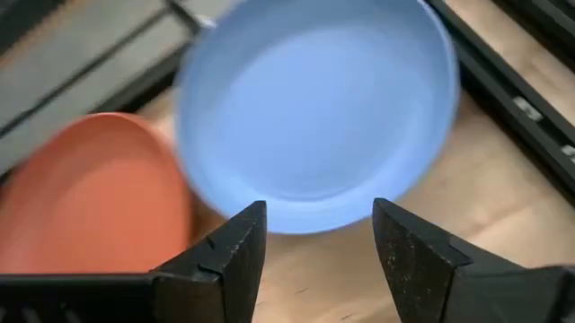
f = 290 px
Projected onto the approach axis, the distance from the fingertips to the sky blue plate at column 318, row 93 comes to 140 millimetres.
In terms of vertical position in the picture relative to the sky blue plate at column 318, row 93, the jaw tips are further down.
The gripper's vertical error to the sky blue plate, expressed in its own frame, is 25 millimetres up.
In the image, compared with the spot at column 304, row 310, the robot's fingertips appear higher.
